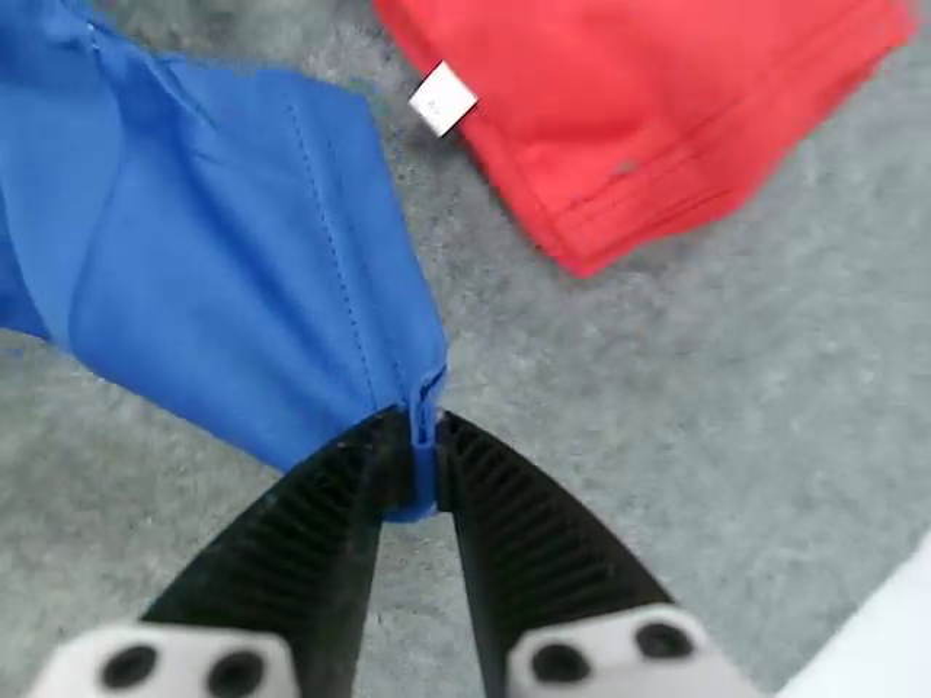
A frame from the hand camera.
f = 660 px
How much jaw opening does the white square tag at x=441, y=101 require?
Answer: 1.5 cm
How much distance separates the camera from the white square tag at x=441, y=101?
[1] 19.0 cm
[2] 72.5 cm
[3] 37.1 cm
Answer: 1
